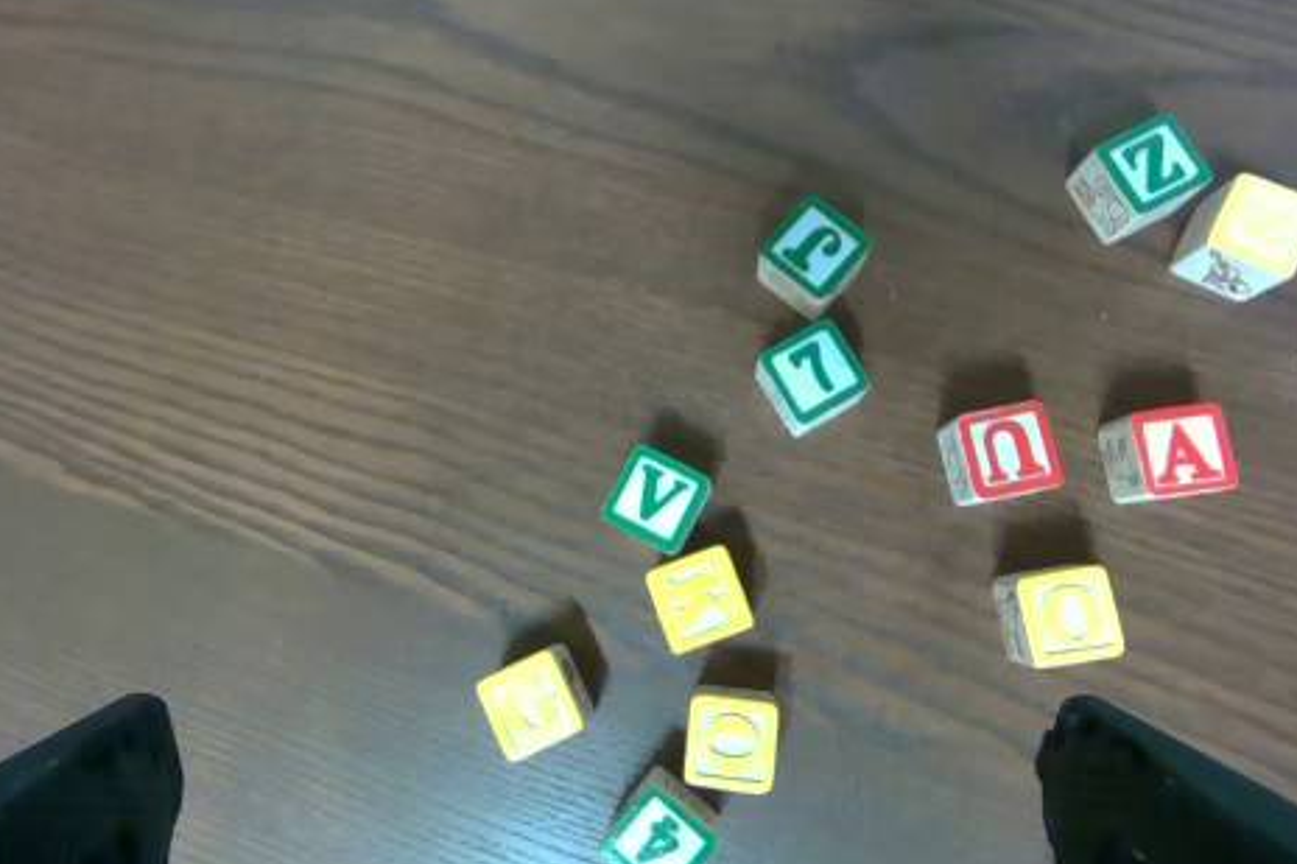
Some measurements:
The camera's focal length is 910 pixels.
**Question:** width of the green cube at (809,370), in centimetres?
**Answer:** 3.4

**Question:** Not the length, the width: how wide is the yellow-topped end cube at (529,694), in centimetres?
**Answer:** 3.4

**Question:** Give me the depth of the yellow cube at (1058,608). Measure in centimetres.
**Answer:** 30.0

